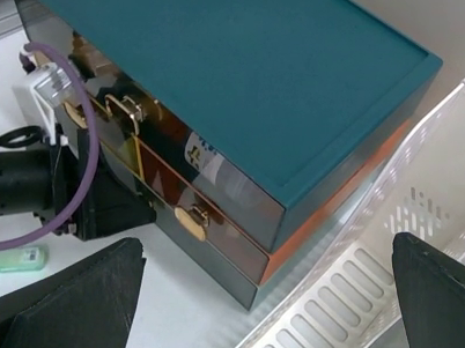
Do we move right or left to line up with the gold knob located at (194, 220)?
left

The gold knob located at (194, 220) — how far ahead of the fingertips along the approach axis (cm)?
~15.8 cm

